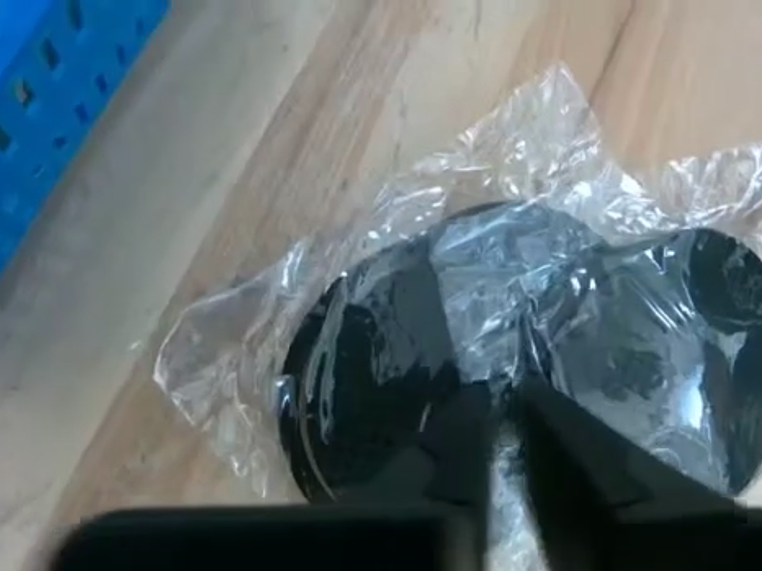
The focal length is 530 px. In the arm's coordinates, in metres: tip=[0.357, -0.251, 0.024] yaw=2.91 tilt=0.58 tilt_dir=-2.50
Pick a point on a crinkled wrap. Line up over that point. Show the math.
Crinkled wrap: pixel (568, 231)
Going straight down, the gripper lands at: (447, 384)
Gap right in the image: about 0.025 m
Gap up in the image: about 0.038 m
Image right, in the arm's axes = (cos(yaw), sin(yaw)) = (cos(2.91), sin(2.91)) = (-0.973, 0.230)
Image up, in the arm's axes = (-sin(yaw), cos(yaw)) = (-0.230, -0.973)
Move = gap right * image right + gap up * image up = 0.025 * (-0.973, 0.230) + 0.038 * (-0.230, -0.973) = (-0.033, -0.031) m
New position = tip + move = (0.357, -0.251) + (-0.033, -0.031) = (0.324, -0.282) m
Length of the move = sqrt((-0.033)^2 + (-0.031)^2) = 0.045 m
Lined up before the move (within 0.02 m)? 0.045 >= 0.02, so no
